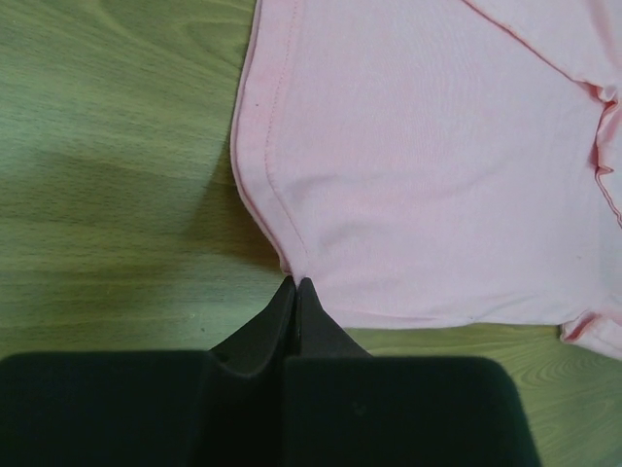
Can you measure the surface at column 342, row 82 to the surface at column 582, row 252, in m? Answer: Approximately 0.359 meters.
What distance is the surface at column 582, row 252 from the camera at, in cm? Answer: Approximately 41.3 centimeters.
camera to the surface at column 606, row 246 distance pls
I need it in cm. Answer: Approximately 44.4 centimeters.
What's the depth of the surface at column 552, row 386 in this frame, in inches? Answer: Approximately 16.8 inches.
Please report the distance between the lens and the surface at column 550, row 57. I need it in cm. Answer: Approximately 32.2 centimeters.
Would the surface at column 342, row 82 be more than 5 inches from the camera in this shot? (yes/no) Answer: Yes.
